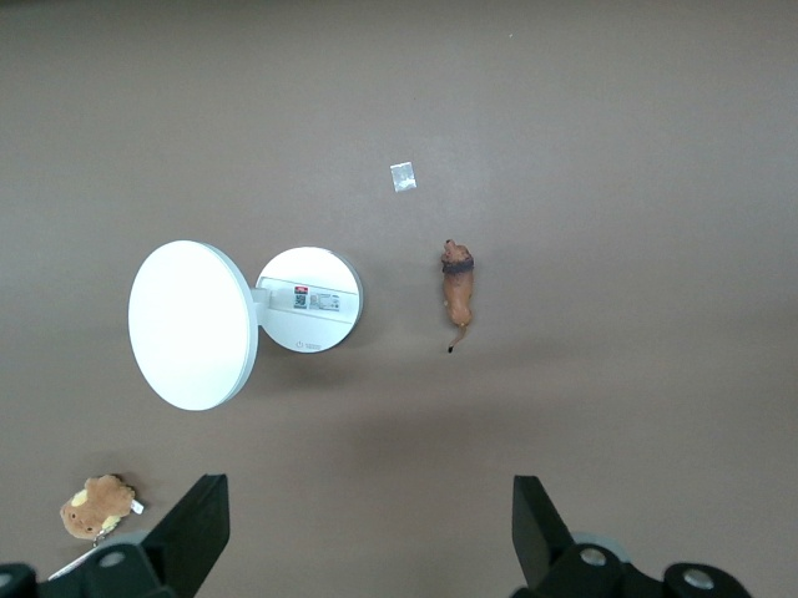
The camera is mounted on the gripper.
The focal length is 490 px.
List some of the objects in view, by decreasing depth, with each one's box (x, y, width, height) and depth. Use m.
- brown plush keychain: [60, 475, 83, 67]; 0.586 m
- brown animal figurine: [441, 239, 33, 114]; 0.498 m
- white round lamp: [128, 240, 235, 171]; 0.334 m

